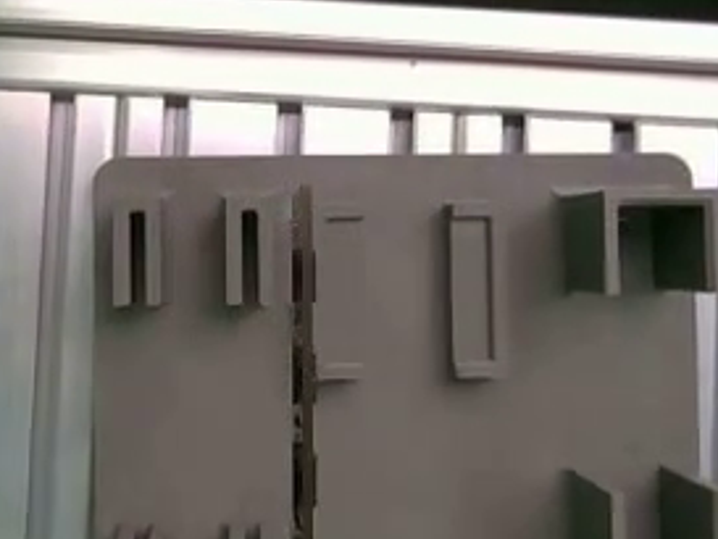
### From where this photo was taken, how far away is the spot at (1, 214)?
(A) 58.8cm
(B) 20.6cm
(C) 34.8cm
C

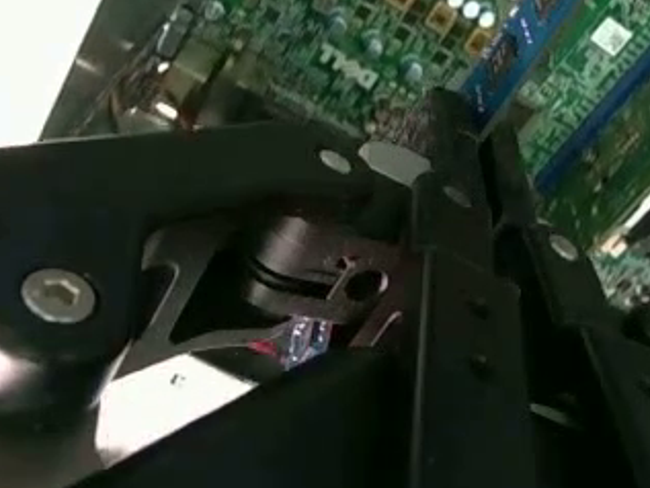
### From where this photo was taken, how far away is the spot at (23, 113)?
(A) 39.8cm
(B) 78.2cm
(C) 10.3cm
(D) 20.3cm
D

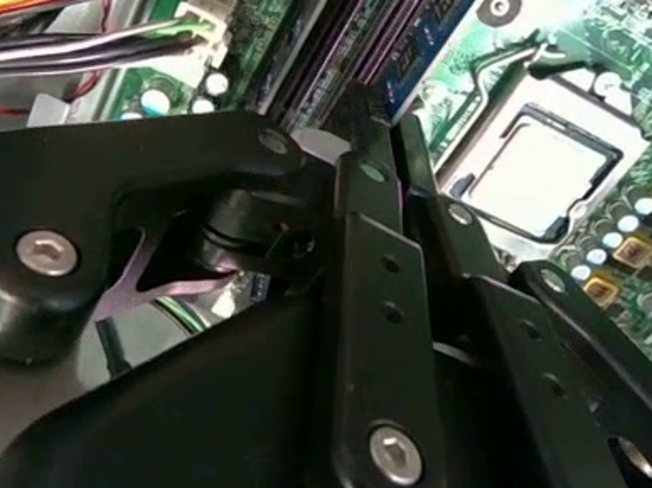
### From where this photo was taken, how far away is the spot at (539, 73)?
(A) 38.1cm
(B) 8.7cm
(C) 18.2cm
C

